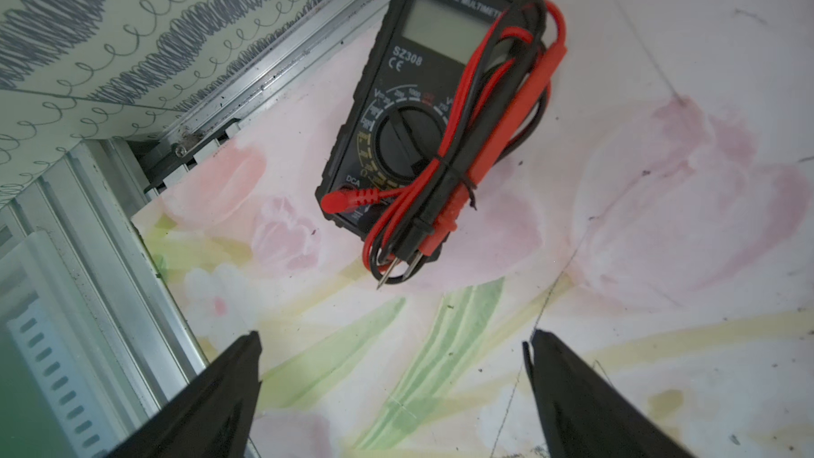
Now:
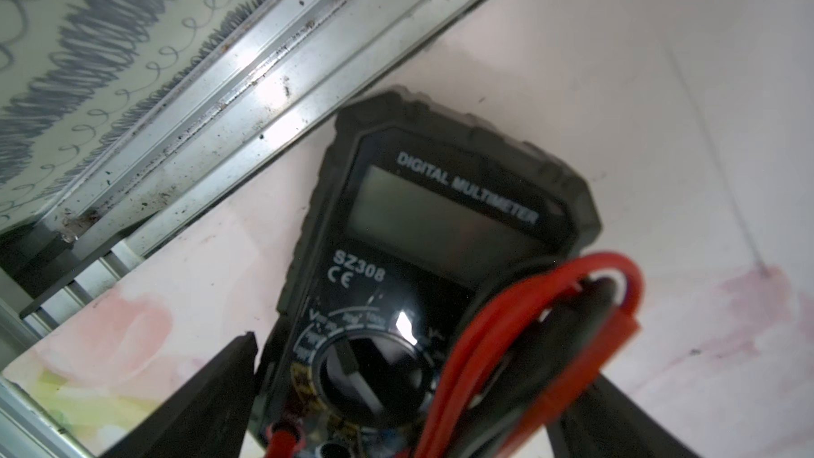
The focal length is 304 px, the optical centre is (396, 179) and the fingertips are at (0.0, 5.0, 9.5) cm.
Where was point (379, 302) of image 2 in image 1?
[417, 81]
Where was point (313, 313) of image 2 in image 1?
[376, 91]
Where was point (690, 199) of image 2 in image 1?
[619, 52]
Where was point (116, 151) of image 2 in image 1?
[231, 82]
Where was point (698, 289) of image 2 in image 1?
[637, 118]
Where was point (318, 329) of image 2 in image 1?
[378, 104]
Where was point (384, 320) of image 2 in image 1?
[420, 93]
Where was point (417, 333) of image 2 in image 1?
[439, 102]
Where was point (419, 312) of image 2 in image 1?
[440, 87]
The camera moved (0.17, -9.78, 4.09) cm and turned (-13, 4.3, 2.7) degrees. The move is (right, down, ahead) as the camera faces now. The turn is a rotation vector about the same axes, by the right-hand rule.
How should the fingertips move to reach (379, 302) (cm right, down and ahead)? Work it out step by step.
Match in image 1: (417, 81)
Lens distortion: small
Without the rotation = (417, 81) rotated by (13, -4.3, -2.7) degrees = (388, -3)
Disparity in y = -3 - 302 = -305 px
Pixels from centre = -3 - 179 = -182 px
Depth = (focal length * move down - pixels from centre * move ahead) / disparity = (304 * (-9.78) - (-182) * 4.09) / (-305) = (-2973.12 - (-744.38)) / (-305) = -2228.74 / (-305) = 7.3 cm
Right of the camera ≈ -0.4 cm
Down from the camera ≈ 2.8 cm
From the fingertips = (right, down, depth) - fingertips = (-0.4, 2.8, 7.3) - (0.0, 5.0, 9.5) = (-0.4, -2.2, -2.2) cm
Between the fingers? no
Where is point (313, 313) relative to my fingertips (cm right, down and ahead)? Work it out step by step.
Match in image 1: (376, 91)
Lens distortion: small
Without the rotation = (376, 91) rotated by (13, -4.3, -2.7) degrees = (343, 10)
Disparity in y = 10 - 313 = -303 px
Pixels from centre = 10 - 179 = -169 px
Depth = (focal length * move down - pixels from centre * move ahead) / disparity = (304 * (-9.78) - (-169) * 4.09) / (-303) = (-2973.12 - (-691.21)) / (-303) = -2281.91 / (-303) = 7.5 cm
Right of the camera ≈ -2.1 cm
Down from the camera ≈ 3.1 cm
From the fingertips = (right, down, depth) - fingertips = (-2.1, 3.1, 7.5) - (0.0, 5.0, 9.5) = (-2.1, -1.9, -2.0) cm
Between the fingers? no
